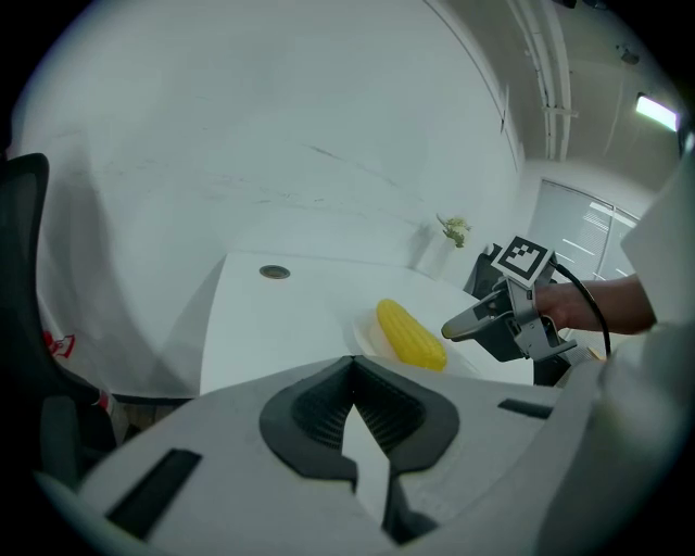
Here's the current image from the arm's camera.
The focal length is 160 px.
> So how far away from us is the corn seen at x=411, y=335 in this picture?
About 19.8 cm.
> So how far away from us is the point at x=264, y=207 in this picture?
About 38.4 cm.
> So how far away from us is the point at x=226, y=275 in this picture?
About 29.1 cm.
> So how far away from us is the point at x=396, y=274 in this picture?
About 64.2 cm.
> So how far away from us is the point at x=483, y=305 in this picture?
About 19.3 cm.
> So how far away from us is the point at x=318, y=205 in this picture?
About 45.4 cm.
> Quick one: the point at x=487, y=213 nearer the lens than the point at x=236, y=314?
No.
> Taking depth into account, what's the distance between the point at x=396, y=274 and the corn seen at x=411, y=335?
About 46.6 cm.
